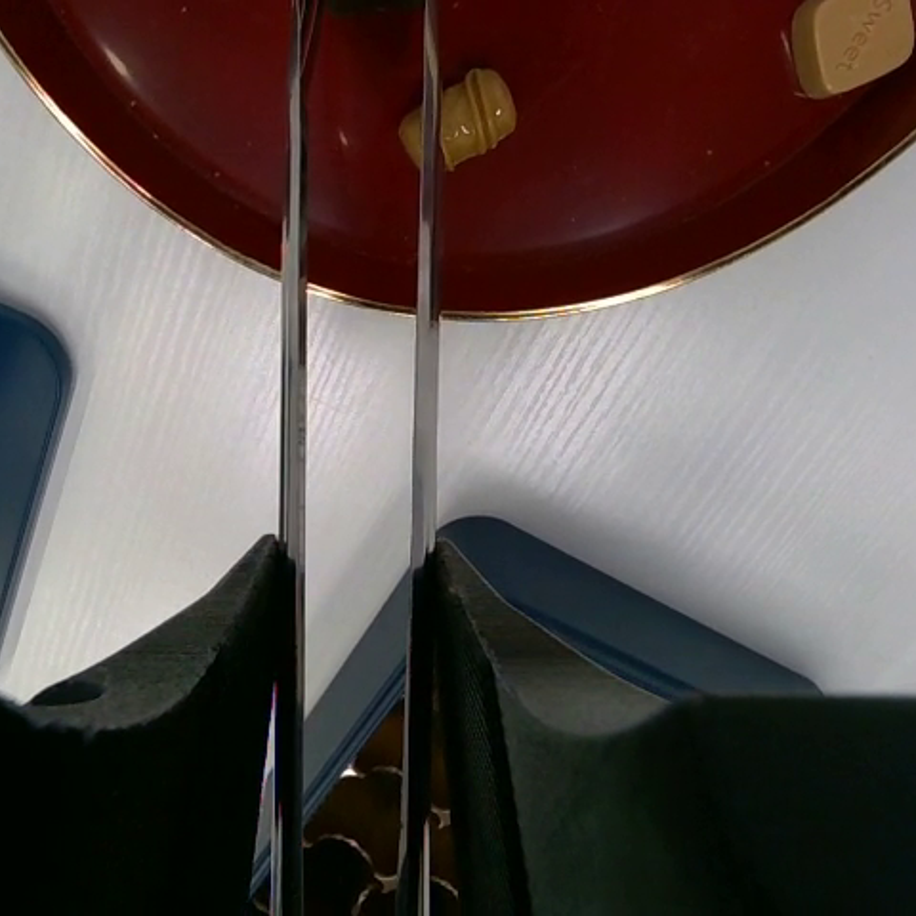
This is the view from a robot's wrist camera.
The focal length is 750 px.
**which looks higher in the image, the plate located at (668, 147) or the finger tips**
the plate located at (668, 147)

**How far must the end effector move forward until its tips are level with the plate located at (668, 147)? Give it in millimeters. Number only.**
126

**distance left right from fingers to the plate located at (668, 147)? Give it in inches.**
right: 3.5

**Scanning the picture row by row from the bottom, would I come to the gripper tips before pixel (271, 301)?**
yes

